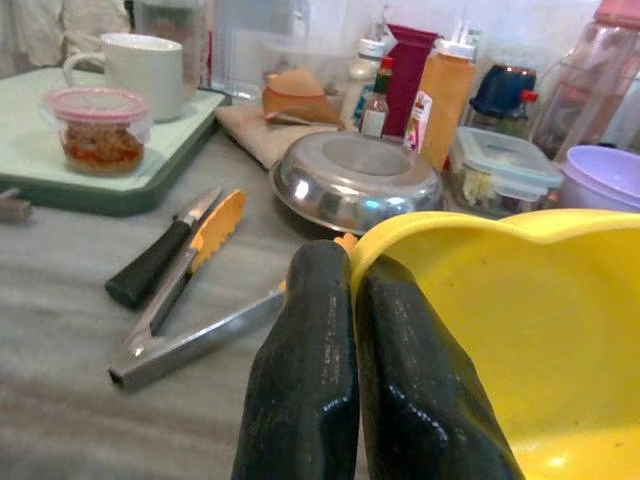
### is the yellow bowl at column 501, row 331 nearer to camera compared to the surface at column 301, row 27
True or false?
true

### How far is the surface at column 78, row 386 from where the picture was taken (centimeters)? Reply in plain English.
The range from the camera to the surface at column 78, row 386 is 20.3 centimeters.

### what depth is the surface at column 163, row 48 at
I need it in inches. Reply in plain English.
From the viewpoint of this photo, the surface at column 163, row 48 is 17.3 inches away.

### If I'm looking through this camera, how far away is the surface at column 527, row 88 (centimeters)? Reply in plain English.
The surface at column 527, row 88 lies at roughly 56.6 centimeters from the camera.

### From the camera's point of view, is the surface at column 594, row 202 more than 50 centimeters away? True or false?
false

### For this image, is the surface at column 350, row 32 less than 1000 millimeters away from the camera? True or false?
true

